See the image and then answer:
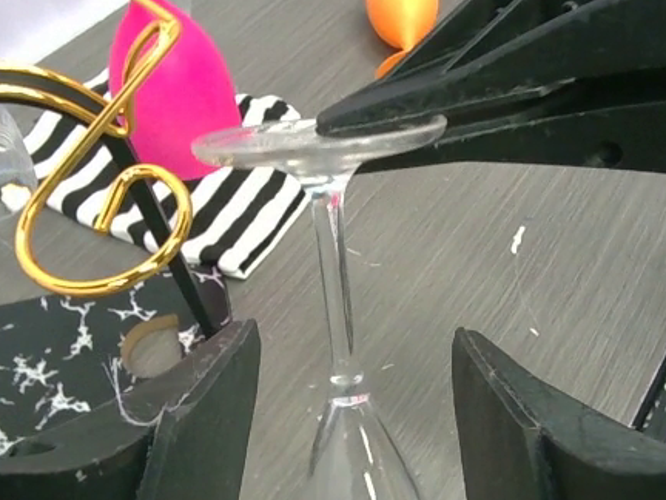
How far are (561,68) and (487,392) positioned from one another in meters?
0.091

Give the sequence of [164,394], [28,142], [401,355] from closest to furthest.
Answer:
[164,394] → [401,355] → [28,142]

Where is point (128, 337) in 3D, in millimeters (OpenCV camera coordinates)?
(-158, 68, 475)

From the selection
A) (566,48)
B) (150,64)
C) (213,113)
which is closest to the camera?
(566,48)

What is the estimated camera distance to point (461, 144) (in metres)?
0.169

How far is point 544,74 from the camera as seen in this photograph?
0.154 m

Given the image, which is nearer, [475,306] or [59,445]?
[59,445]

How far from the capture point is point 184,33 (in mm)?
376

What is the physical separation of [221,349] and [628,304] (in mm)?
459

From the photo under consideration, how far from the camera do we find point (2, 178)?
41.3cm

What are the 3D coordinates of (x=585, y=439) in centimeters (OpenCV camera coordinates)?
(3.3, 2.5, 7.7)

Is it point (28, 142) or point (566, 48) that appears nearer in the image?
point (566, 48)

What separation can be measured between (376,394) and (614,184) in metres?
0.310

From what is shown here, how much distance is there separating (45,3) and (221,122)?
43.1cm

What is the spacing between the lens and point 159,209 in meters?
0.338

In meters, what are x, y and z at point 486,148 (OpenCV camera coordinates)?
(0.043, -0.028, 0.168)

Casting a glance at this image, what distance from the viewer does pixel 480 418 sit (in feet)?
0.365

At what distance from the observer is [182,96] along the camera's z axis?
1.248 feet

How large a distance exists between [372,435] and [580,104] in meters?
0.115

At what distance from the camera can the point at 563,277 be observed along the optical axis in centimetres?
51.0

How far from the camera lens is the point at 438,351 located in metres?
0.478

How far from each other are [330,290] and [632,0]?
107 millimetres

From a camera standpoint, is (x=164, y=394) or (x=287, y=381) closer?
(x=164, y=394)
